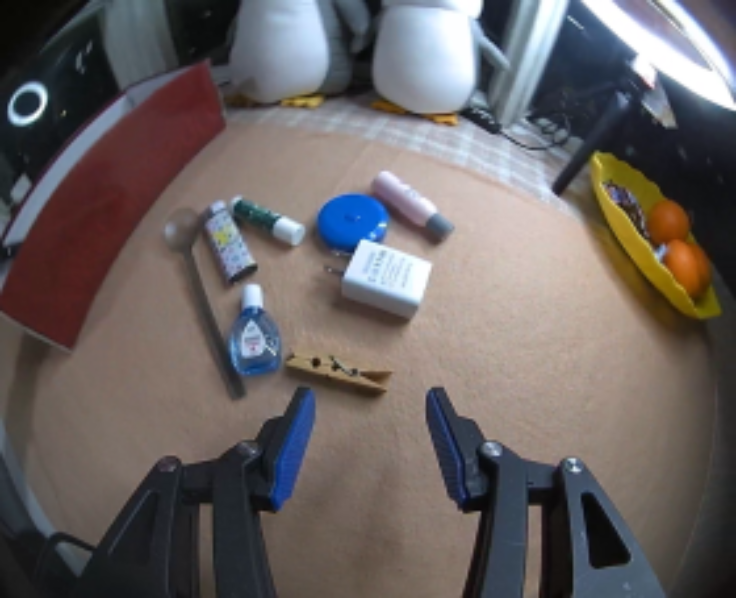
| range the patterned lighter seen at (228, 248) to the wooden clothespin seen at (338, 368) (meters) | 0.118 |
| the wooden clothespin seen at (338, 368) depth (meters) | 0.156 |
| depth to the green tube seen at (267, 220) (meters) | 0.189 |
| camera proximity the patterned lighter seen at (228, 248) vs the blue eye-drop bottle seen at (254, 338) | blue eye-drop bottle |
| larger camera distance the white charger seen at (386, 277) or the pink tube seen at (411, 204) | pink tube |
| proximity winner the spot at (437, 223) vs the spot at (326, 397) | spot at (326, 397) |
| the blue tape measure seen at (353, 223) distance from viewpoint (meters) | 0.189 |
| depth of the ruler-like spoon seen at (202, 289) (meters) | 0.180 |
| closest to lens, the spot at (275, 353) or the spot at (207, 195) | spot at (275, 353) |
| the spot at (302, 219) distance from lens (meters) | 0.207 |
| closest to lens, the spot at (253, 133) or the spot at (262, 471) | spot at (262, 471) |
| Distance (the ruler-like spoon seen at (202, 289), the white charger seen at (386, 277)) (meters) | 0.132 |
